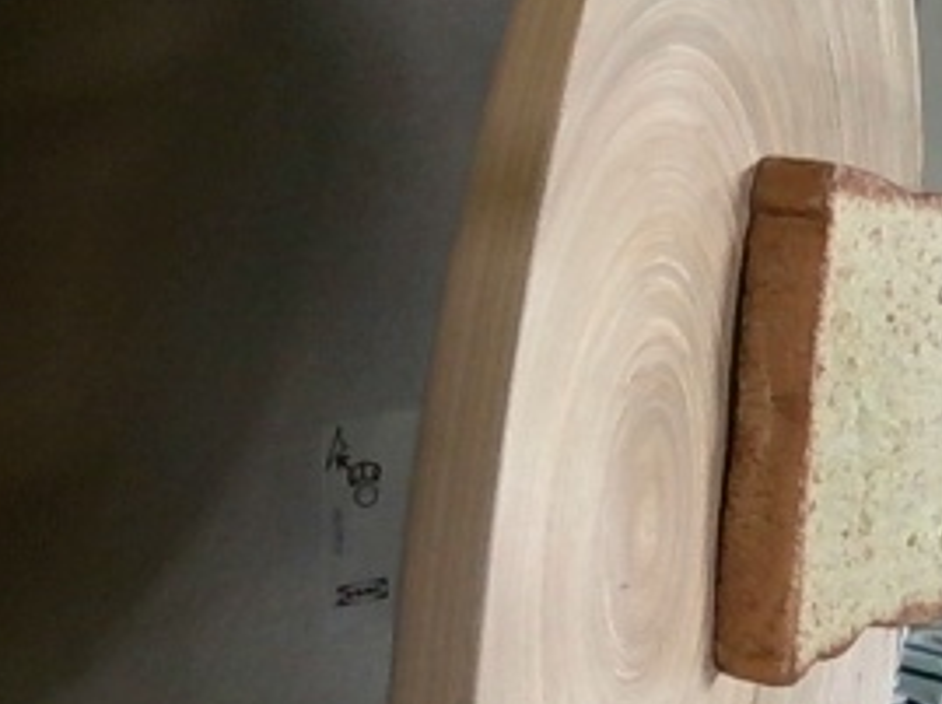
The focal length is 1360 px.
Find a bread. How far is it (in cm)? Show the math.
Position in the image: (891, 306)
Edges: (862, 627), (900, 191)
Size in pixels = √((900 - 862)² + (627 - 191)²) = 438 px
Physical size ≈ 9.5 cm
Distance = focal length × physical size / size in pixels = 1360 × 9.5 / 438 = 29.5 cm
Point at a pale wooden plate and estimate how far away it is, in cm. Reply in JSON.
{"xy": [709, 26], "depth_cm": 23.3}
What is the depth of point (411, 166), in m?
0.281
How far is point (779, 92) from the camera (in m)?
0.270
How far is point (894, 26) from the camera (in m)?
0.318
